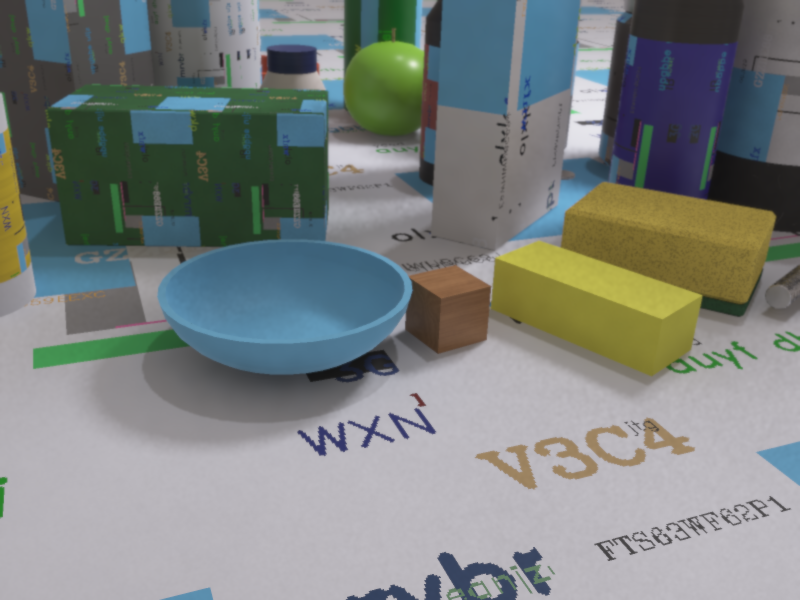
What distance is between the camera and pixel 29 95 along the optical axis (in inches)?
18.39

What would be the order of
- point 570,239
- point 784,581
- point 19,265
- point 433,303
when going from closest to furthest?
point 784,581 → point 433,303 → point 19,265 → point 570,239

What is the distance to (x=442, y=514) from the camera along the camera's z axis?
0.246 metres

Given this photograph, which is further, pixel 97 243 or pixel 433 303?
pixel 97 243

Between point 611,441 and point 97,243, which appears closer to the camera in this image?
point 611,441

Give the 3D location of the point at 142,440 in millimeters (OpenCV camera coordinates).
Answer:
(-86, 47, 275)

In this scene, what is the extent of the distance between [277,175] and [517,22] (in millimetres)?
140

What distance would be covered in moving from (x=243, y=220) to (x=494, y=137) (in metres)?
0.136

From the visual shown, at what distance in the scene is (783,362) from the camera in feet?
1.109

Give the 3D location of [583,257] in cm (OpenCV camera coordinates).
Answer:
(8.2, -1.9, 36.8)

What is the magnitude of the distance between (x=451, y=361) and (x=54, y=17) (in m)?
0.291

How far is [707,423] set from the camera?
295 mm

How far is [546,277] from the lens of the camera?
13.67 inches

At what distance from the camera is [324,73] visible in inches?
35.75

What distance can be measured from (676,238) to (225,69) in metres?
0.301

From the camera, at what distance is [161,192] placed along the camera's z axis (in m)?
0.419

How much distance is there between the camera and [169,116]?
0.402 metres
